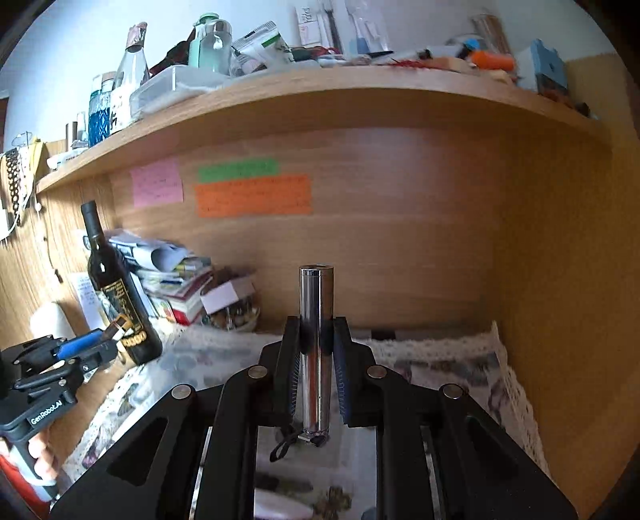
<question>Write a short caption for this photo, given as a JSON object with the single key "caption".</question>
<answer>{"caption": "A black gripper holds a shiny metal cylinder in front of a cluttered wooden shelf unit"}</answer>
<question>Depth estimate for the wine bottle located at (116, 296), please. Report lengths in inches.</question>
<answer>Around 11.3 inches.</answer>
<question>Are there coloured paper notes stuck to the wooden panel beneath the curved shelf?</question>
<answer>Yes, there are coloured notes stuck to the wooden panel.</answer>
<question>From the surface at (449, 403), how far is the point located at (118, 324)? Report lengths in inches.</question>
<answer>I'd say 9.5 inches.</answer>
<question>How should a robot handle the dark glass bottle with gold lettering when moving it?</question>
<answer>Grip it firmly but gently around the body and keep it upright so the glass does not slip or break.</answer>
